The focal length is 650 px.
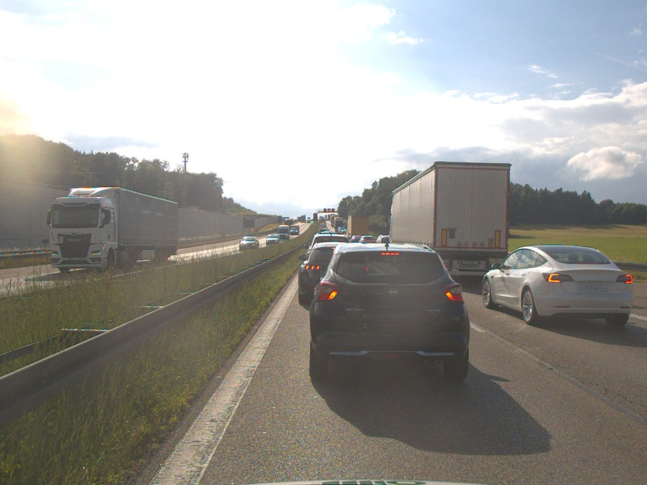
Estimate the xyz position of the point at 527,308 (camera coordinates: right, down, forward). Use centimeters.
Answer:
(388, 119, 1234)

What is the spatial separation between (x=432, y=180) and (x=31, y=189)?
43.9 meters

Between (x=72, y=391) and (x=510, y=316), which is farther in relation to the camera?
(x=510, y=316)

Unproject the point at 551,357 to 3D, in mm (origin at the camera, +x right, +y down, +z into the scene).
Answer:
(3039, 1464, 8635)

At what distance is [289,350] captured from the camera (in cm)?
906

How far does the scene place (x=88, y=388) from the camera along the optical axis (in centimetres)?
504

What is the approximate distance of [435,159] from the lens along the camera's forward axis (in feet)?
72.3

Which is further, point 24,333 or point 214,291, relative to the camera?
point 214,291

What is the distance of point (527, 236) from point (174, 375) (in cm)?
1802

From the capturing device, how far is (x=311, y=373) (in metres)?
7.46

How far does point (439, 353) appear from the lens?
21.6 feet

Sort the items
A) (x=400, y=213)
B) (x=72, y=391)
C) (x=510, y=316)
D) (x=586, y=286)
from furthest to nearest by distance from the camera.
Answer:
(x=400, y=213), (x=510, y=316), (x=586, y=286), (x=72, y=391)

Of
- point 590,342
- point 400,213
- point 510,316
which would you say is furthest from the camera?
point 400,213

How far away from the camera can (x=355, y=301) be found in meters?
6.77

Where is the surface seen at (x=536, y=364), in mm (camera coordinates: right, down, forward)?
(2660, 1455, 8085)

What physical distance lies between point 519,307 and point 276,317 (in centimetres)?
487

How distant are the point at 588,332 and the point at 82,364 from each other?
878 cm

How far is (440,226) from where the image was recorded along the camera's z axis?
22.0 meters

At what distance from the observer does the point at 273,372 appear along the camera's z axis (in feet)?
24.6

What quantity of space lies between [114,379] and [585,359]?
6060 millimetres

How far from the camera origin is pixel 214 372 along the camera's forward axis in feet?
24.8

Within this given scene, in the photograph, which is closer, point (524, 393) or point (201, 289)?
point (524, 393)

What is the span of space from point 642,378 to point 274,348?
468cm
